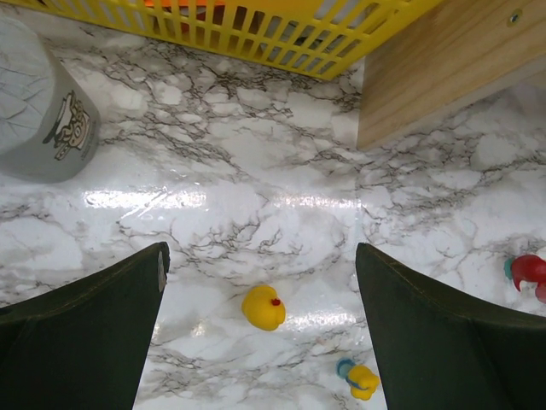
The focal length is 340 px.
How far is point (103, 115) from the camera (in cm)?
34.4
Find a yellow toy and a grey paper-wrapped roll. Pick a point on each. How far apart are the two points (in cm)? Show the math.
Yellow toy: pixel (262, 307), depth: about 31.6 cm
Grey paper-wrapped roll: pixel (49, 120), depth: about 23.6 cm
Gap across the image: about 21.6 cm
Depth gap = 31.6 - 23.6 = 8.0 cm
Straight-line distance = sqrt(gap across the image^2 + depth gap^2) = sqrt(21.6^2 + 8.0^2) = 23.0 cm
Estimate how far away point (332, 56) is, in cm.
32.9
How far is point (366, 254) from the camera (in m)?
0.134
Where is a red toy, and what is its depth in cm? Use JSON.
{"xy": [527, 268], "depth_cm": 40.4}
